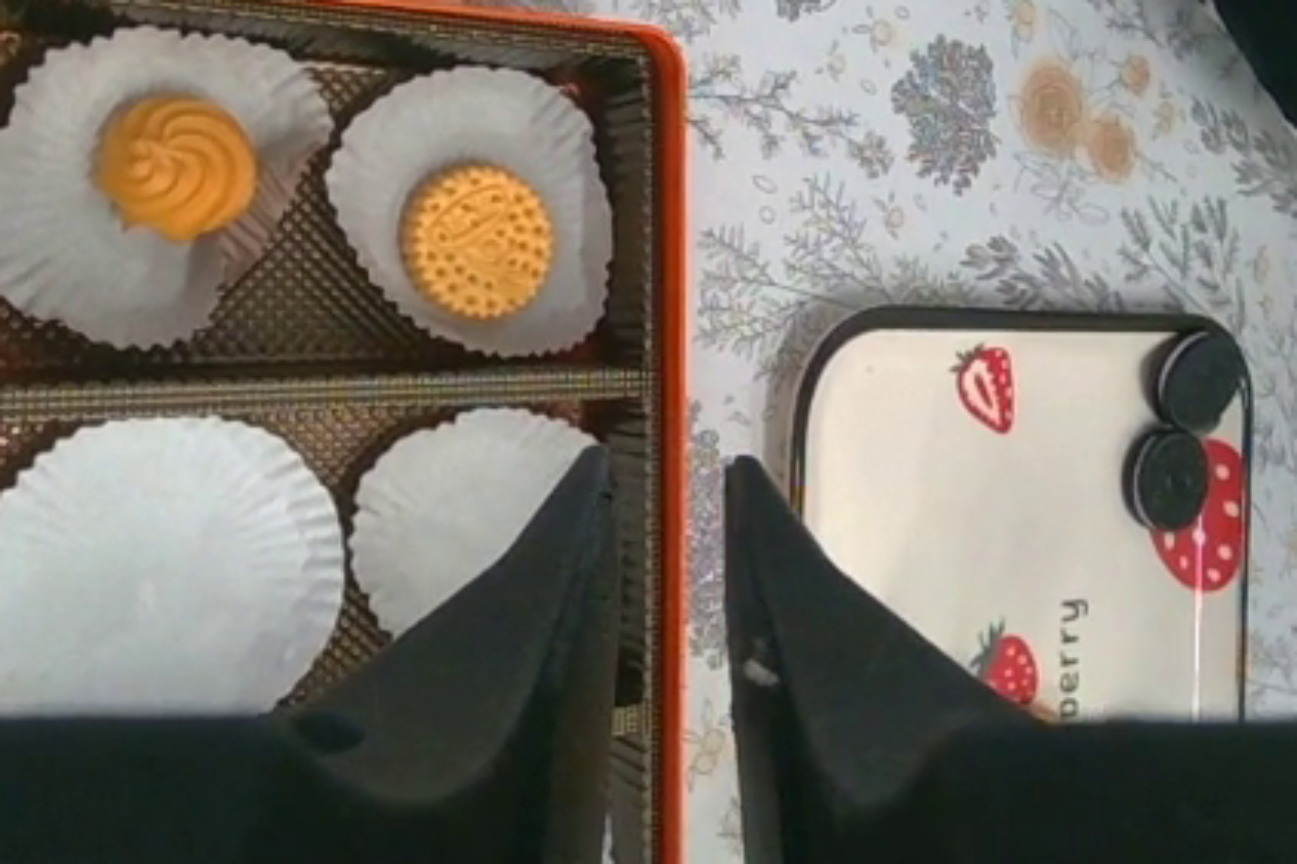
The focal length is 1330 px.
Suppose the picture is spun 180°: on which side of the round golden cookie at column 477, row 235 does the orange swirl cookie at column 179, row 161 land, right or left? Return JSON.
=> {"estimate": "right"}
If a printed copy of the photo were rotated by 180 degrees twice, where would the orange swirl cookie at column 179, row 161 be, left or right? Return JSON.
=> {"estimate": "left"}
